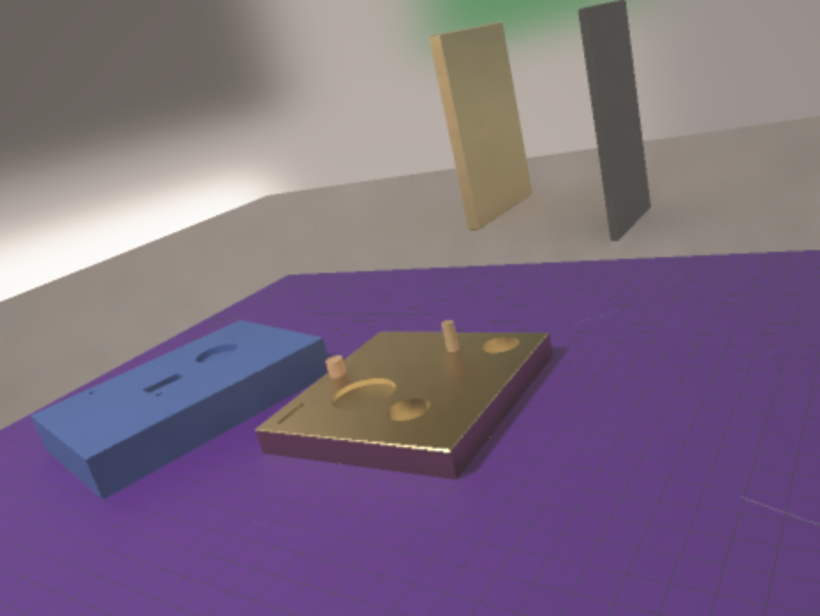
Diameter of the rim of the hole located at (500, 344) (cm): 2.5 centimeters
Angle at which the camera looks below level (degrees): 18 degrees
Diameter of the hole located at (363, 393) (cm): 4.1 centimeters
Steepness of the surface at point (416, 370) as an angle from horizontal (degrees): 0 degrees
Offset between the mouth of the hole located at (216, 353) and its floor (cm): 0.6 centimeters
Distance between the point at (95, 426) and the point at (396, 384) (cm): 20.1 centimeters
